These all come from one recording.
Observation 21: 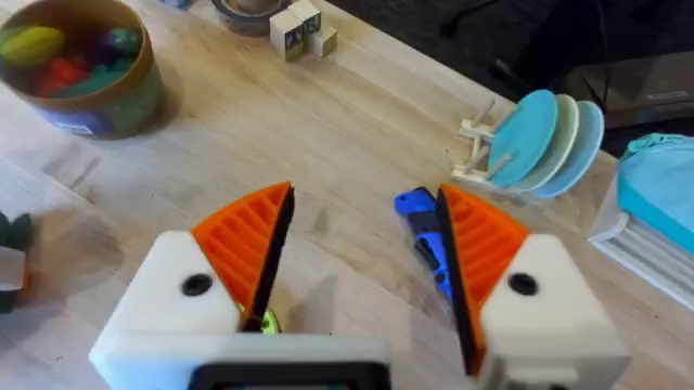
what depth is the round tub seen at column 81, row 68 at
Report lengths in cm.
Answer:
42.2
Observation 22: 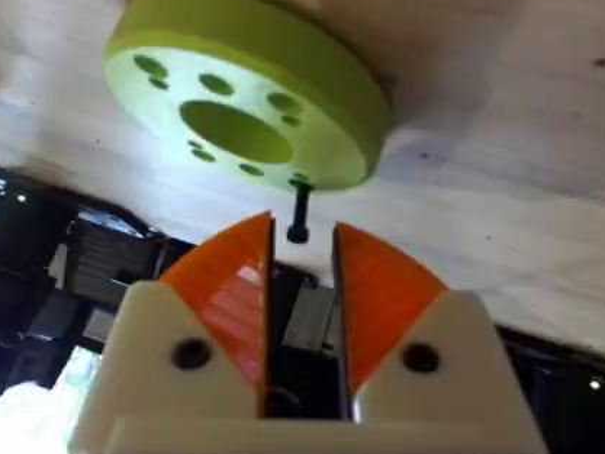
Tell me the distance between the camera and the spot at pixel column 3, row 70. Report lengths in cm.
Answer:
23.9
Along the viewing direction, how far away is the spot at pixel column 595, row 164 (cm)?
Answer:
15.2
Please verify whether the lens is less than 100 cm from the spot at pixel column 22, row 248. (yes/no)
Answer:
Yes.
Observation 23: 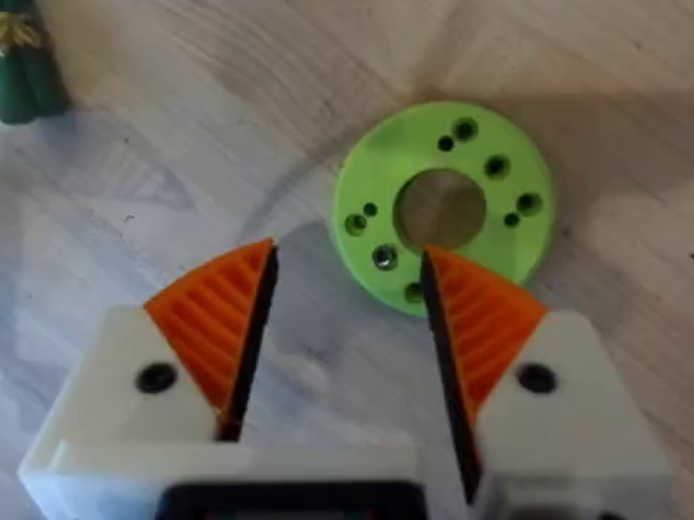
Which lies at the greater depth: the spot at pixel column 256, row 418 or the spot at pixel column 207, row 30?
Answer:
spot at pixel column 256, row 418
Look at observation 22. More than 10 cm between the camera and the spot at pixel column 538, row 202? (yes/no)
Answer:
Yes.
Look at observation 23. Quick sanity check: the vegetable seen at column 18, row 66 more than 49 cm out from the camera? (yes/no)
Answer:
No.
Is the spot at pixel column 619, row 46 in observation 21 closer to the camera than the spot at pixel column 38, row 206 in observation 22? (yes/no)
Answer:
No.
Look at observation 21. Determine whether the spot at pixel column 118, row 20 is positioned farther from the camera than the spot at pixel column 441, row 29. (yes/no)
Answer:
No.
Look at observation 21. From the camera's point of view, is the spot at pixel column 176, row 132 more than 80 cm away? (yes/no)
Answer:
No.
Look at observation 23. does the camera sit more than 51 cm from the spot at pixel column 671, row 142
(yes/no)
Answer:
No.
